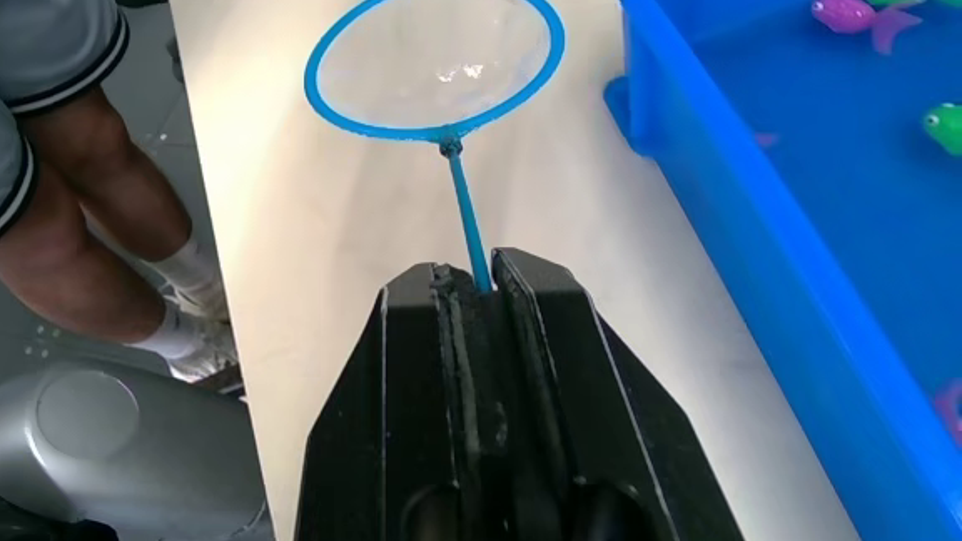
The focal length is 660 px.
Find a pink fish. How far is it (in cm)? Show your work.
Position in the image: (845, 14)
Opposite edges: (817, 18), (909, 27)
Size in pixels = sqrt((909 - 817)^2 + (27 - 18)^2) = 92 px
True size: about 3.4 cm
Depth = focal length * true size / size in pixels = 660 * 3.4 / 92 = 24.4 cm
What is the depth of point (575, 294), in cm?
7.4
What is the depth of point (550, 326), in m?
0.07
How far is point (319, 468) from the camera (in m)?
0.06
